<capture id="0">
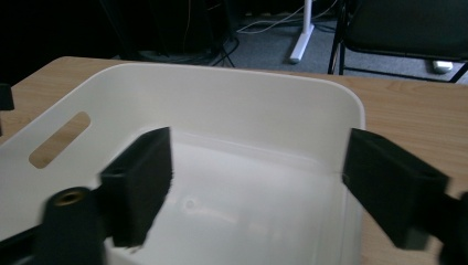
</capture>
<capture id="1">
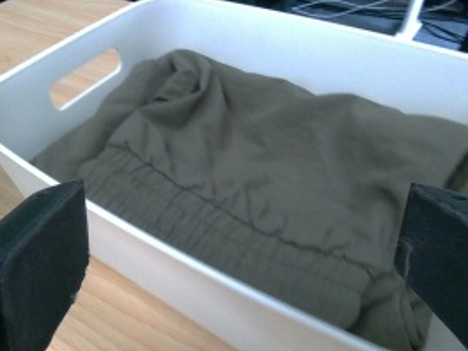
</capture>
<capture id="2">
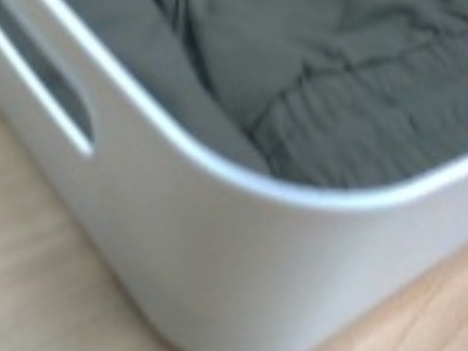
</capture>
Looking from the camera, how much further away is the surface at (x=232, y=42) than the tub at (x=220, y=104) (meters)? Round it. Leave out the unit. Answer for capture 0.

1.54

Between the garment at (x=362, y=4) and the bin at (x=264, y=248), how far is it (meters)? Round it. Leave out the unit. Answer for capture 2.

0.17

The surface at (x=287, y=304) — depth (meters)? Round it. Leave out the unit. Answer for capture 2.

0.16

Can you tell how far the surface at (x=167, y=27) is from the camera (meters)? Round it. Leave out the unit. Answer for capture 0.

1.39

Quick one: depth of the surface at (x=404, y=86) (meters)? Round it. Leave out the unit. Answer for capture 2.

0.23

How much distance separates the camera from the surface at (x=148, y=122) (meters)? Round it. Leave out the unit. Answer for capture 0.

0.32

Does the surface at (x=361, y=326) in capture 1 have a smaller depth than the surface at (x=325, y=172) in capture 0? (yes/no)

yes

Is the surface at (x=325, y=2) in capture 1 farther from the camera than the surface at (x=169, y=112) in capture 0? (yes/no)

yes

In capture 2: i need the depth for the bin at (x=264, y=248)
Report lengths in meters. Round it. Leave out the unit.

0.14

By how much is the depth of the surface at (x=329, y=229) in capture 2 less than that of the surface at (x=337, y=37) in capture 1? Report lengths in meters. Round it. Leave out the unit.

0.14

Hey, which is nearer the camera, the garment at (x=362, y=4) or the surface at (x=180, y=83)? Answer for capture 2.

surface at (x=180, y=83)

